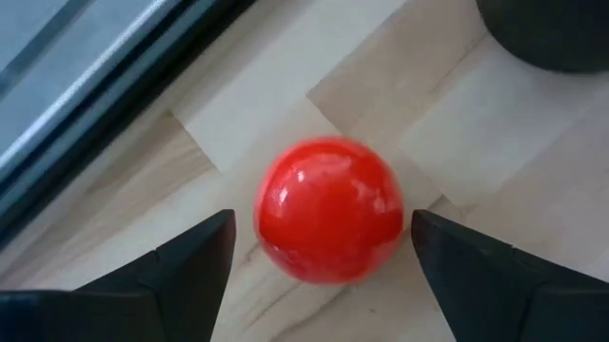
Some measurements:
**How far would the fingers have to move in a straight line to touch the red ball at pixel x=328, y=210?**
The gap from the gripper tips to the red ball at pixel x=328, y=210 is around 8 millimeters.

